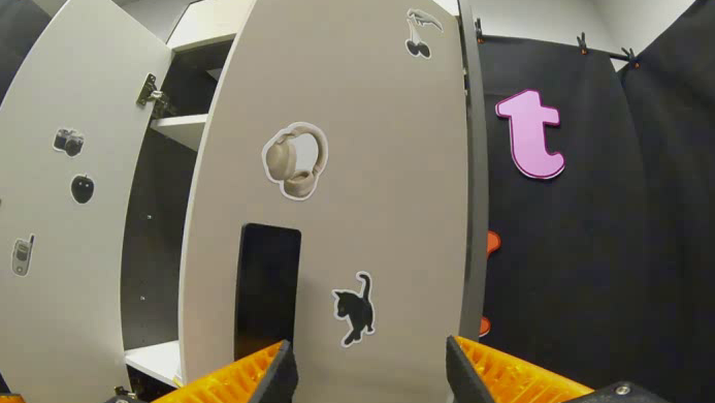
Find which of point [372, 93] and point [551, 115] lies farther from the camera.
point [551, 115]

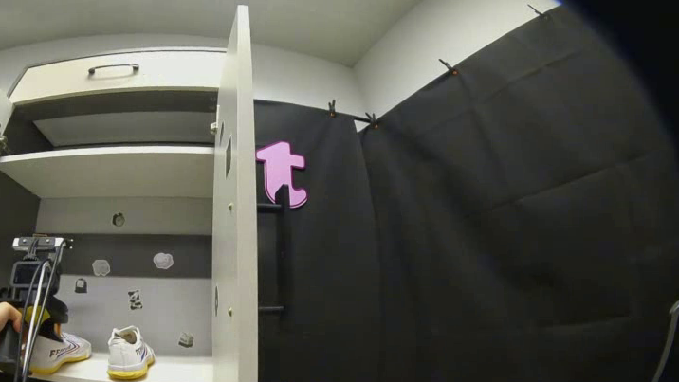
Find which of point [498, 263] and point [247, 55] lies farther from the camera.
point [498, 263]

